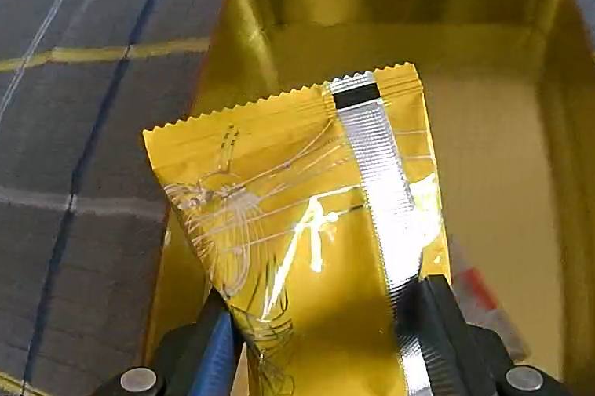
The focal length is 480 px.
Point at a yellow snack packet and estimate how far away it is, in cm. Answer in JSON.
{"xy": [305, 195], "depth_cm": 10.8}
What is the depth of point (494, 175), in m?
0.222
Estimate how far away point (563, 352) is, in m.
0.179
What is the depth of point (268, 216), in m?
0.106
